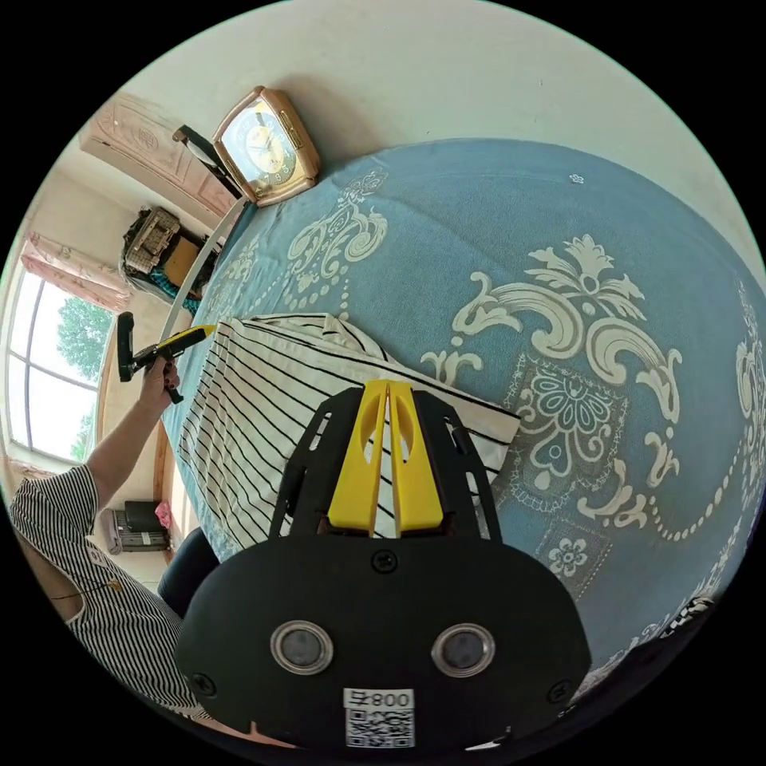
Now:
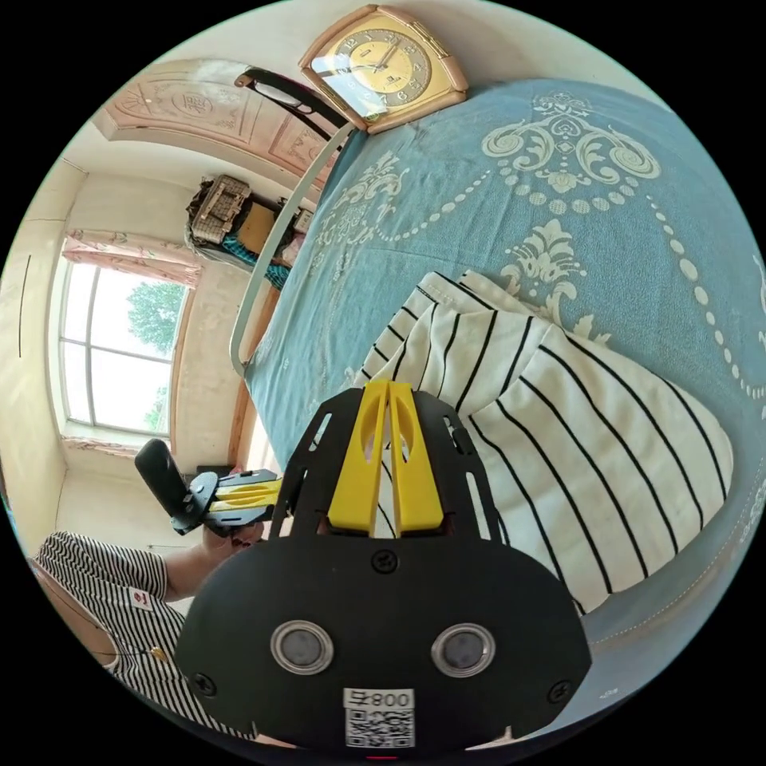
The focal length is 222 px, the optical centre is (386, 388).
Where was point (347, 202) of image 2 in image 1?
[227, 275]
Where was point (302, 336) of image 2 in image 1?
[192, 380]
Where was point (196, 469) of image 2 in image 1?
[124, 504]
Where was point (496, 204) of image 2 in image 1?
[273, 303]
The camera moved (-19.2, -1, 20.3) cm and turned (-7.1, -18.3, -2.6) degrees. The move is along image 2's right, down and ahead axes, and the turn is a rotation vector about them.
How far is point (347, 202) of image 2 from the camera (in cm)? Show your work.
Same point in image 1: (227, 275)
Lens distortion: too large to triangulate
Depth ≈ 38.9 cm
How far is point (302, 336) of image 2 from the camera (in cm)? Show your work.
Same point in image 1: (192, 380)
Lens distortion: too large to triangulate
Depth ≈ 40.6 cm
